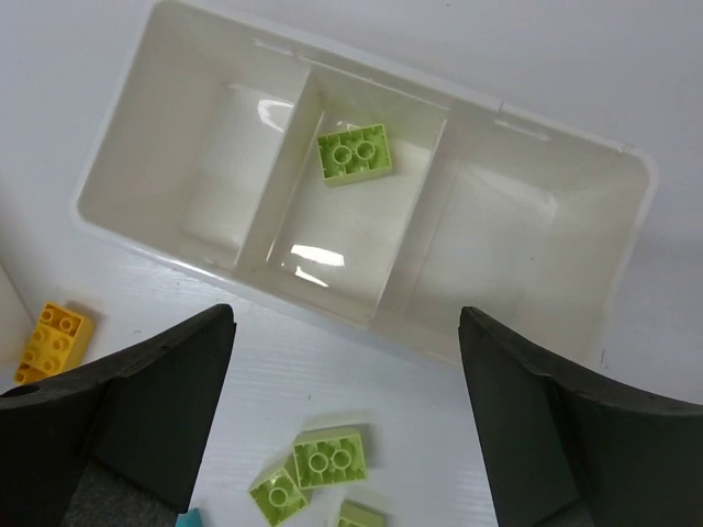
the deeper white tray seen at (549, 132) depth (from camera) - 22.9 cm
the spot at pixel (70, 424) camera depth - 6.8 cm
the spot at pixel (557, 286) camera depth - 27.4 cm
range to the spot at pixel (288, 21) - 32.4 cm
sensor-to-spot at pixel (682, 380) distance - 30.2 cm
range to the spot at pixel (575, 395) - 7.3 cm
